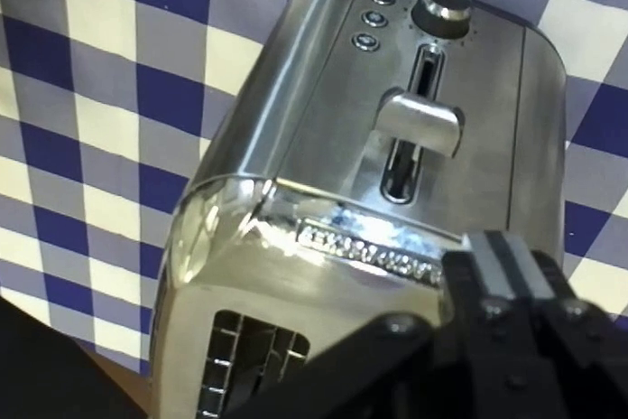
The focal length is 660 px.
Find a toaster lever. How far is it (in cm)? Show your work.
Pixel: (421, 121)
Edge pixels: (380, 108), (461, 135)
Size in the image = √((461 − 380)² + (135 − 108)²) = 85 px
Actual size ≈ 2.9 cm
Depth = focal length × actual size / size in the image = 660 × 2.9 / 85 = 22.5 cm
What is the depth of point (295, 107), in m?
0.255
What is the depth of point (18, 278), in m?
0.594
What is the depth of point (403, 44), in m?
0.289
